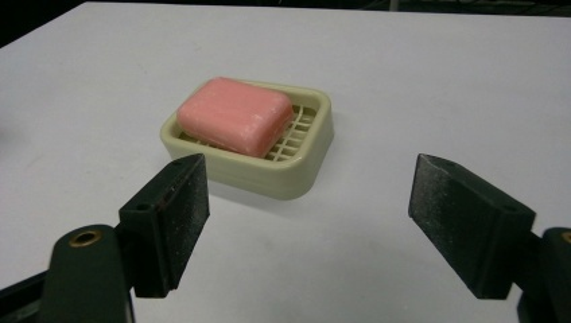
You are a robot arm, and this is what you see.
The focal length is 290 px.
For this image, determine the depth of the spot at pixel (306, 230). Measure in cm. 18.9 cm.
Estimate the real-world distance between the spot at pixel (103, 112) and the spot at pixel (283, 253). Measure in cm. 26.2 cm.
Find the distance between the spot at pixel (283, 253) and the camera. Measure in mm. 181 mm.
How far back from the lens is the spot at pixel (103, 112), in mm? 315 mm.
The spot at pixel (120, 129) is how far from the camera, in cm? 28.9 cm.
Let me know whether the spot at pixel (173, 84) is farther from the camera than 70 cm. No.
